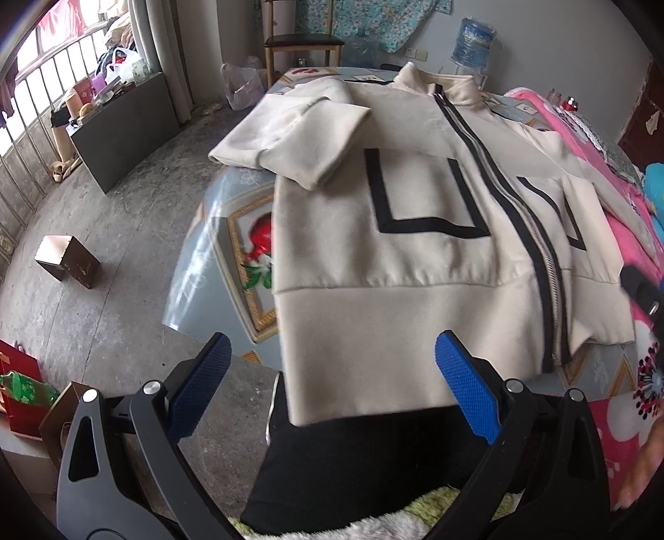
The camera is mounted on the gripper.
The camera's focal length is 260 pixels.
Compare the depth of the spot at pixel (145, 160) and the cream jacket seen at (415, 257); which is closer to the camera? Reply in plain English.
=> The cream jacket seen at (415, 257), I think.
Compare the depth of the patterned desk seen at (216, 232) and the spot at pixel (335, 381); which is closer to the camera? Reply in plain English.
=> The spot at pixel (335, 381), I think.
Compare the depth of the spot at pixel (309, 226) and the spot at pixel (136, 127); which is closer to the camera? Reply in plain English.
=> The spot at pixel (309, 226), I think.
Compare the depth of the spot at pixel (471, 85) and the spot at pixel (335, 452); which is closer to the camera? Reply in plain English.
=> The spot at pixel (335, 452), I think.
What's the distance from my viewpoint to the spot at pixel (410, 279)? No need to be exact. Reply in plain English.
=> The spot at pixel (410, 279) sits about 19 cm away.
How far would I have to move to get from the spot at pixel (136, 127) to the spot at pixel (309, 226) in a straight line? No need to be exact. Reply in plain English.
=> About 134 cm apart.
